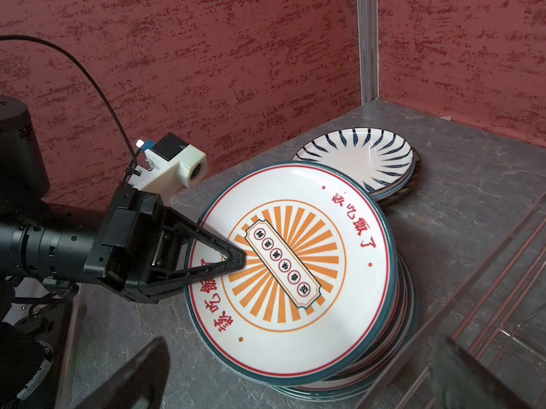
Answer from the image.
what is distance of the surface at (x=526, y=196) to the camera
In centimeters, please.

33.2 centimeters

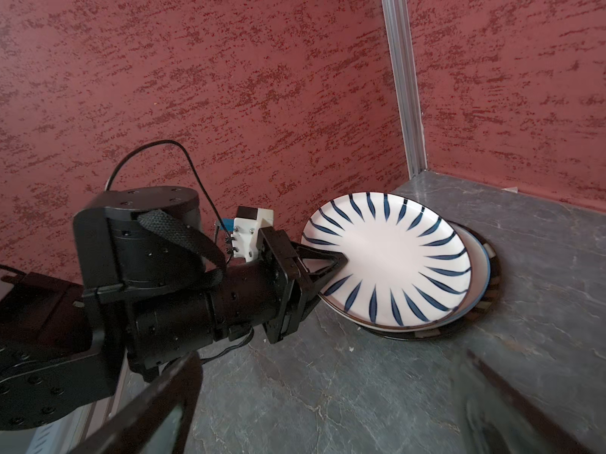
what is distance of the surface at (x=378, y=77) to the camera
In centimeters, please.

54.6 centimeters

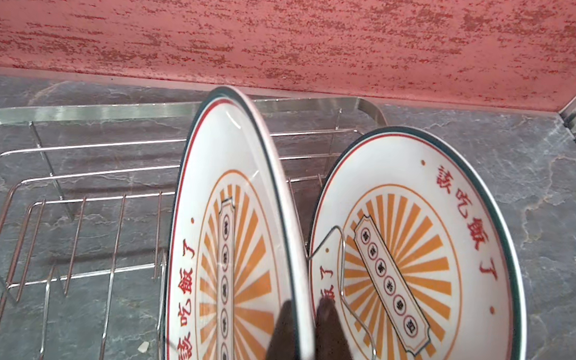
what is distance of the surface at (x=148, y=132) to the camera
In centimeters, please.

38.9 centimeters

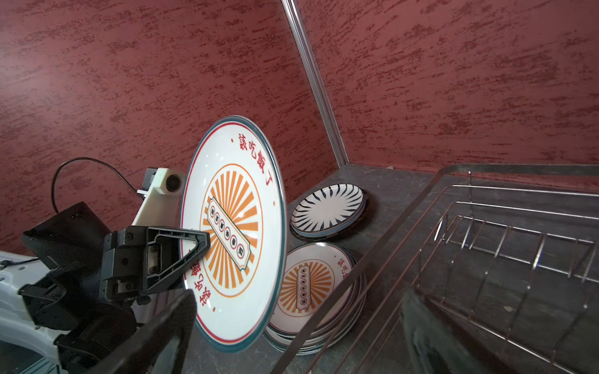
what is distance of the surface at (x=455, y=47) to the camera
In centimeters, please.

40.9 centimeters

